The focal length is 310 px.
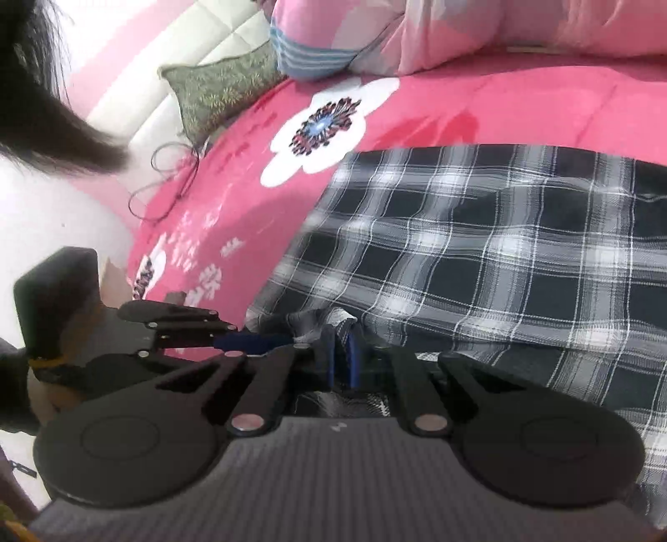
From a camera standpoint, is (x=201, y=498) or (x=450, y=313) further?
(x=450, y=313)

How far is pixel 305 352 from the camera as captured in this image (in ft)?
0.32

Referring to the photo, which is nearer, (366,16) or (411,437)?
(411,437)

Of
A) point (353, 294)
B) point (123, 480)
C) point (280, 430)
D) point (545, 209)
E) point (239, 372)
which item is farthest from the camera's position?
point (353, 294)

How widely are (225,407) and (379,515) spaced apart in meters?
0.05

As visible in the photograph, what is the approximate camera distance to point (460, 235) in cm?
20.2

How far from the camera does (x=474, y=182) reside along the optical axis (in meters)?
0.21

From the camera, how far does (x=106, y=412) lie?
5.1cm

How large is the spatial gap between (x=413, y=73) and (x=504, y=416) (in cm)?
42.3

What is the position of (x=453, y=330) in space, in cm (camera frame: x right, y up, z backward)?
(7.0, -3.7, -18.1)

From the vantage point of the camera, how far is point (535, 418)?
52 mm

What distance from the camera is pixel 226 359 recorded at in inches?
3.24

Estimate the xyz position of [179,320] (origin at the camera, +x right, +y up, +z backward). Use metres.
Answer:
(-0.126, -0.039, -0.217)

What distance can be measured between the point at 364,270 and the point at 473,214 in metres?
0.09

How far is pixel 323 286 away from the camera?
0.26 m

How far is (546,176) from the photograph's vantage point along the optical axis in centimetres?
17.3

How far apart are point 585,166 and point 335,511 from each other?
0.23 metres

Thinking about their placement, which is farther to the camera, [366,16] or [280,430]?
[366,16]

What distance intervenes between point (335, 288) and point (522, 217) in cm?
15.0

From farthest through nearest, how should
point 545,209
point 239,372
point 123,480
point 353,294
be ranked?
1. point 353,294
2. point 545,209
3. point 239,372
4. point 123,480

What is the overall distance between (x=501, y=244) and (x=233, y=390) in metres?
0.17

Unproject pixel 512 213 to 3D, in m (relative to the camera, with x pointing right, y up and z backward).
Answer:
(0.114, 0.038, -0.183)

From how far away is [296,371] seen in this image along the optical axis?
0.288 ft
